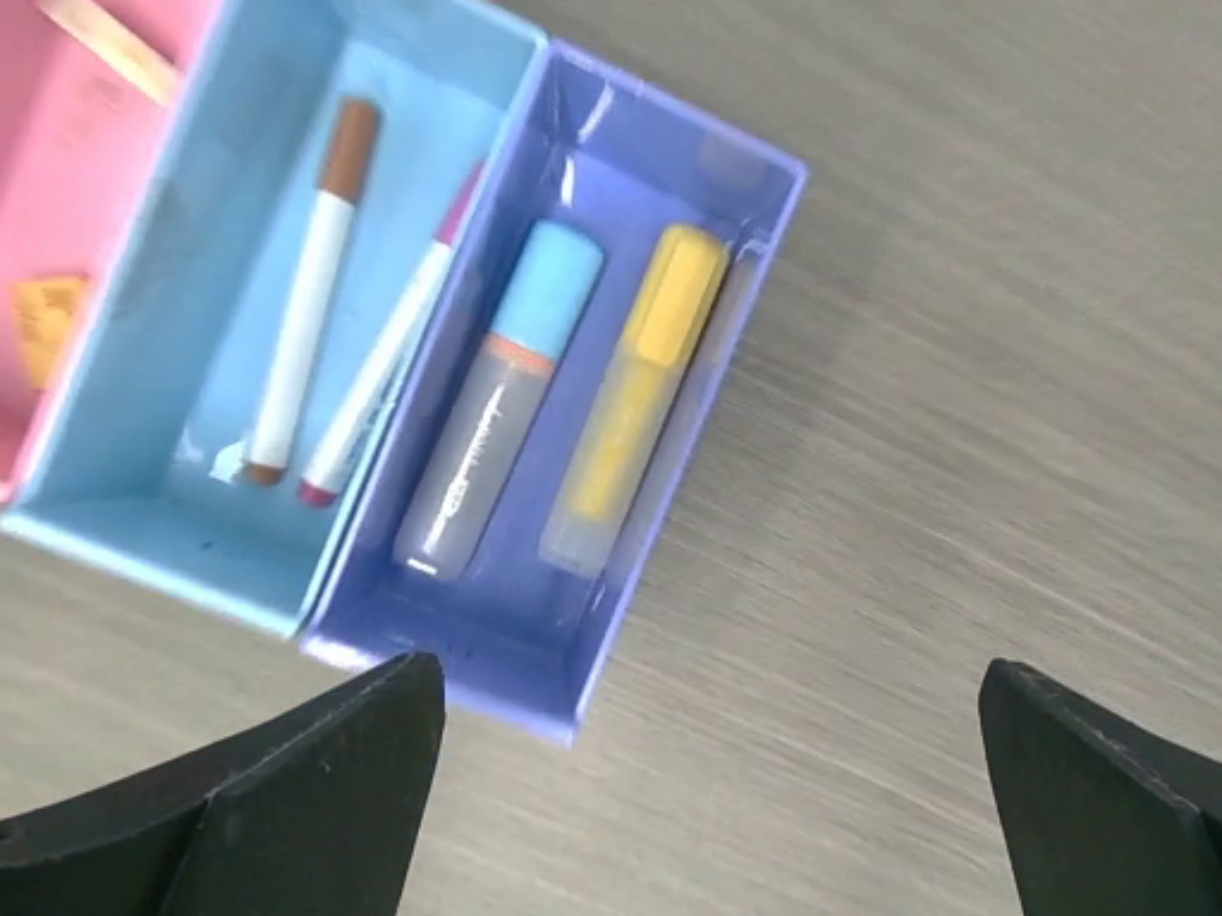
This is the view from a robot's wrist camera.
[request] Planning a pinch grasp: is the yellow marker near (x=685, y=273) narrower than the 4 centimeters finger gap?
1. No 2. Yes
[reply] 2
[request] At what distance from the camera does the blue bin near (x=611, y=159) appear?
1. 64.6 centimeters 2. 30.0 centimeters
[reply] 2
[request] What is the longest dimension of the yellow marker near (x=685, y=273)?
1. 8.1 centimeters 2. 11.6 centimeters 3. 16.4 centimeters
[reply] 2
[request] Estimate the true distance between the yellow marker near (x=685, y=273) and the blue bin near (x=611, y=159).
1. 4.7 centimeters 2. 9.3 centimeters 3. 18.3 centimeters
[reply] 1
